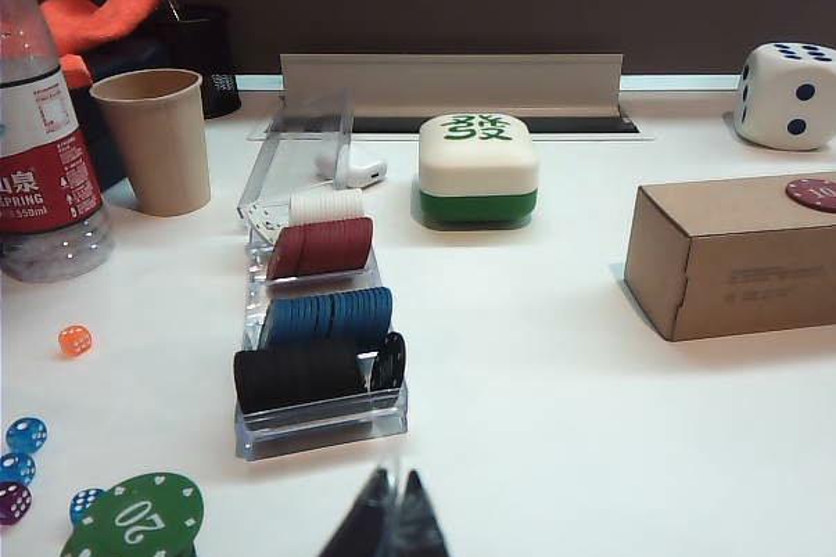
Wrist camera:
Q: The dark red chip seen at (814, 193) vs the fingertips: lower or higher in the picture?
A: Higher
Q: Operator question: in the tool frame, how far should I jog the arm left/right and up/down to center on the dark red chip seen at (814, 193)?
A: Right by 8.2 inches / down by 2.7 inches
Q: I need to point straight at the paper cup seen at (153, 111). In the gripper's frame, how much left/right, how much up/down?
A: Left by 7.9 inches / down by 2.0 inches
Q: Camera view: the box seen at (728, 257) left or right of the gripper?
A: Right
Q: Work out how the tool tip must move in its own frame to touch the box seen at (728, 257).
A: Right by 5.9 inches / down by 3.4 inches / forward by 8.7 inches
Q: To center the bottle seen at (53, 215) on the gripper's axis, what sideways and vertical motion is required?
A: Left by 9.3 inches / down by 3.6 inches
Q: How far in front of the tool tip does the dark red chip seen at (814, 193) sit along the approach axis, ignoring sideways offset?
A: About 10.4 inches
